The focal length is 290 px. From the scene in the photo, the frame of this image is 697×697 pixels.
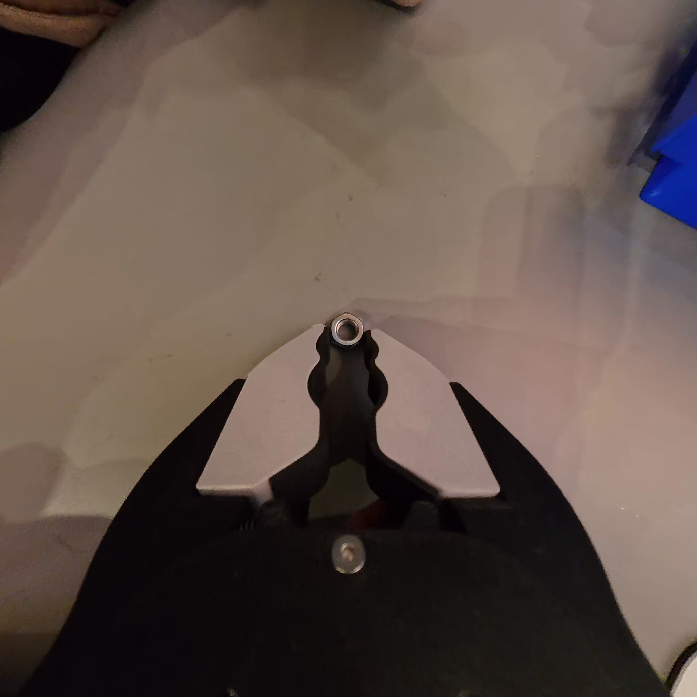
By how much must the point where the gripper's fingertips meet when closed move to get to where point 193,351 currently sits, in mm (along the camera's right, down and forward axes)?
(-79, 9, 3)

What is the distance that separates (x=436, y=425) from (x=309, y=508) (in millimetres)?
87

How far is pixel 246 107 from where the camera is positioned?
17.2 cm

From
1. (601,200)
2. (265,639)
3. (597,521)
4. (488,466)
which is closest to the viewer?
(265,639)

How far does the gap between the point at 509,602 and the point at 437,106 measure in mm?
223

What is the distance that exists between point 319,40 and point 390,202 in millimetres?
118

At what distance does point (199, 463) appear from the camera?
69 millimetres

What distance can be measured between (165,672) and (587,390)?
0.582 feet

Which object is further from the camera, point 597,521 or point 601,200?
point 601,200

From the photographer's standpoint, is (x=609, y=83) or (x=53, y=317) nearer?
(x=53, y=317)

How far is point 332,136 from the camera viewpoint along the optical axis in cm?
16.9

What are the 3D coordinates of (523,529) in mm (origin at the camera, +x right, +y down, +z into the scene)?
(34, 36, 57)

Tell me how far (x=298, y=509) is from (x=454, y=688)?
0.107 metres

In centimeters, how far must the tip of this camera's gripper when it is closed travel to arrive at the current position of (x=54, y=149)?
20.1

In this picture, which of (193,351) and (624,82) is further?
(624,82)

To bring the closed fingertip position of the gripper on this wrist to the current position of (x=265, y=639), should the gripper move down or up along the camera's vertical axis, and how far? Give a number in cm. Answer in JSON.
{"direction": "down", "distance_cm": 4.9}

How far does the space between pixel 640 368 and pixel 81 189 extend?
310 mm

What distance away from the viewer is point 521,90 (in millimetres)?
173

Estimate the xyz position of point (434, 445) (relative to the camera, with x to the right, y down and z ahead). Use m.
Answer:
(0.022, 0.025, 0.074)

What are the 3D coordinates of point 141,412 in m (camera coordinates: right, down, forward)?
(-0.101, 0.031, 0.143)

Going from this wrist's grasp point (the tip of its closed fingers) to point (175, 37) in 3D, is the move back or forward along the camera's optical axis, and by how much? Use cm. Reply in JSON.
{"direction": "forward", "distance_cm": 3.6}

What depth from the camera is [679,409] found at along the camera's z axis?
0.464 ft

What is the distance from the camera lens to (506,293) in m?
0.153

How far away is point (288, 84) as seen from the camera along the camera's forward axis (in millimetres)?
175

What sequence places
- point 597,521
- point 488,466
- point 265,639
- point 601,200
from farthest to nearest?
point 601,200 > point 597,521 > point 488,466 > point 265,639

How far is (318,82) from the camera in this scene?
175mm

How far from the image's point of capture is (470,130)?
16.9cm
